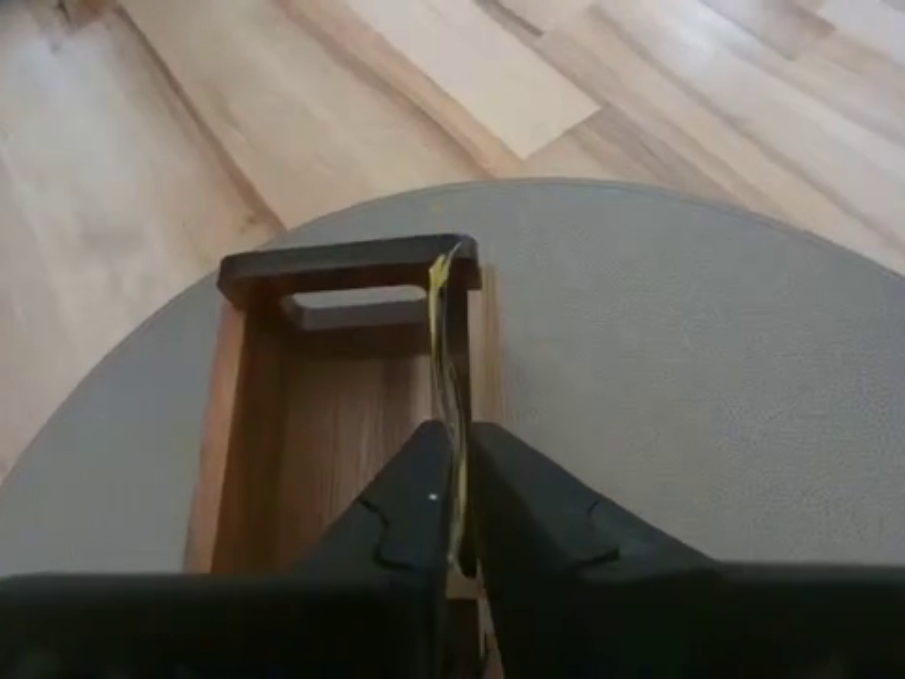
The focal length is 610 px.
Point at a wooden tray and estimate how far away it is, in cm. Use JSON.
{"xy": [321, 378], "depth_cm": 20.2}
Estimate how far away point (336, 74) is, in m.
0.28
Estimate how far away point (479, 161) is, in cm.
24.8
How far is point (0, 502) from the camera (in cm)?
21.6
